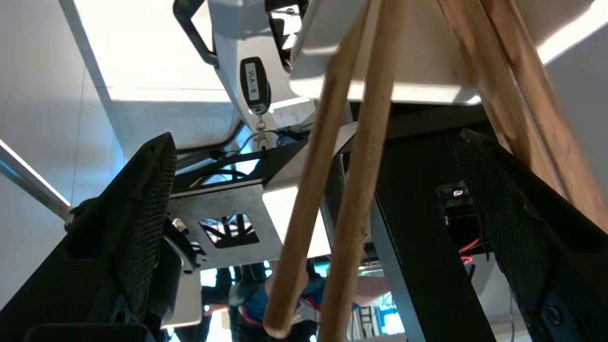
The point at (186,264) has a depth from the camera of 40.8 cm.
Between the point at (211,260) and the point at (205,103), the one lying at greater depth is the point at (205,103).
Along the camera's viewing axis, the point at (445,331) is 22.9 cm out.
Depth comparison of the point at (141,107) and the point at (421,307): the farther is the point at (141,107).
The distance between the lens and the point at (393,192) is 29.6 cm.
